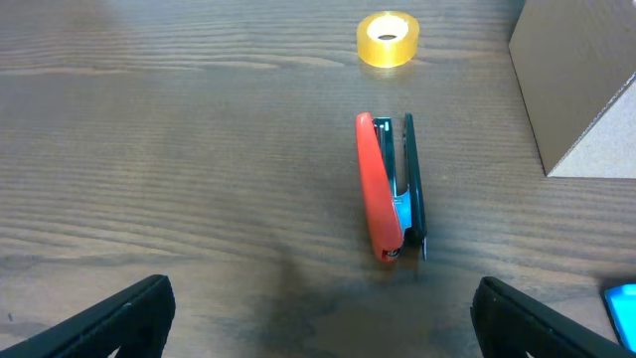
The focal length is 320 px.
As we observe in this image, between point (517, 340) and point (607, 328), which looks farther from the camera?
point (607, 328)

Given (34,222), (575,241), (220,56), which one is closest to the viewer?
(575,241)

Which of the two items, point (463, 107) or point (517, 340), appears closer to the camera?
point (517, 340)

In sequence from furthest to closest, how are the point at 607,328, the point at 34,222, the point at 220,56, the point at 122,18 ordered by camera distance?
1. the point at 122,18
2. the point at 220,56
3. the point at 34,222
4. the point at 607,328

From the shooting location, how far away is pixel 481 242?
7.43 inches

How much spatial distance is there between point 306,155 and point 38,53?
35.9cm

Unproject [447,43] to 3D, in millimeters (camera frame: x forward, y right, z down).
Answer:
(285, 113, -121)

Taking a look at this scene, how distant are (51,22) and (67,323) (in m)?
0.495

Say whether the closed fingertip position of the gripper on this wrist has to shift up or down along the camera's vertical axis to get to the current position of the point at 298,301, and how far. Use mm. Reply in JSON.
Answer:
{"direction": "down", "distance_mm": 36}

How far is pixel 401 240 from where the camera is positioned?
0.570 feet

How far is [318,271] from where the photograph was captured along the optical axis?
0.628ft

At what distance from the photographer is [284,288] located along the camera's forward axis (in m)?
0.189

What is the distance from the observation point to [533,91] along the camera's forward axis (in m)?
0.223

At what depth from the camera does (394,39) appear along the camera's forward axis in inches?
10.26

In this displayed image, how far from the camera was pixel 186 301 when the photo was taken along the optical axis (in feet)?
0.630

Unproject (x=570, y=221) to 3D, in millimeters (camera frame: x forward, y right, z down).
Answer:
(188, 148, 25)

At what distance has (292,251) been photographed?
20.1 cm

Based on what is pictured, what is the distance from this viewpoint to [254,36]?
0.327 meters

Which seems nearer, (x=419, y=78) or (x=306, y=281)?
(x=306, y=281)

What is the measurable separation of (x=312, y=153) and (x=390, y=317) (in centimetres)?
12.2

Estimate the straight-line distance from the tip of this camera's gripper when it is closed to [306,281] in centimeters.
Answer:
9.8

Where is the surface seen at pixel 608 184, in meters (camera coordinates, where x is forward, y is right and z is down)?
(0.197, 0.178, 0.003)

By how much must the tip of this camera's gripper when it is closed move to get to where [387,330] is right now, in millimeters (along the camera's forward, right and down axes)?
(75, 36, 46)

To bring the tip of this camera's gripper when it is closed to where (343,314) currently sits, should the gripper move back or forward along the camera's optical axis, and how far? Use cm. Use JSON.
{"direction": "forward", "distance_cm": 8.2}

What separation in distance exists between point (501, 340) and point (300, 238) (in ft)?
0.444

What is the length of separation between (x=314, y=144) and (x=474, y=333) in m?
0.156
